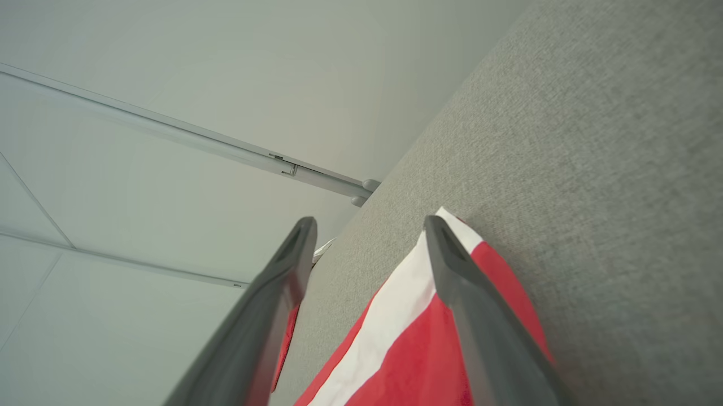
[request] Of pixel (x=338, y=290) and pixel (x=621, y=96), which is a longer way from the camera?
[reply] pixel (x=338, y=290)
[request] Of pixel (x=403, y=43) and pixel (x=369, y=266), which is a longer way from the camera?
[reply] pixel (x=403, y=43)
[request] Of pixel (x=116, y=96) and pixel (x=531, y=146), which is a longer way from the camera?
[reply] pixel (x=116, y=96)
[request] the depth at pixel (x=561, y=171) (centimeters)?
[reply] approx. 12.6 cm
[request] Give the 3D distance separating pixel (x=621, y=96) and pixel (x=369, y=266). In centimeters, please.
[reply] approx. 22.3 cm
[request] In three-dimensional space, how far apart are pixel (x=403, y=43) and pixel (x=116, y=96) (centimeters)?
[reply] approx. 56.5 cm
